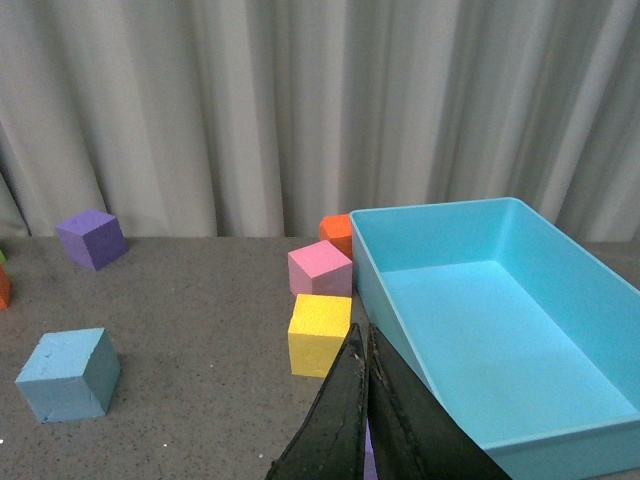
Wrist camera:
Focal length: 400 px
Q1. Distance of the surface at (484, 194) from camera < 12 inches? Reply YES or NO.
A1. NO

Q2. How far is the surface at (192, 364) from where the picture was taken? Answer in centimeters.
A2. 43 centimeters

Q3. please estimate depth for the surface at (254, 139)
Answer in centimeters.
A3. 57 centimeters

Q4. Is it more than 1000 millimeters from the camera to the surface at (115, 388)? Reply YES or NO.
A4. NO

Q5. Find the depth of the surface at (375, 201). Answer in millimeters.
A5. 700 millimeters

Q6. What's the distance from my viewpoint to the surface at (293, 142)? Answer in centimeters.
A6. 62 centimeters

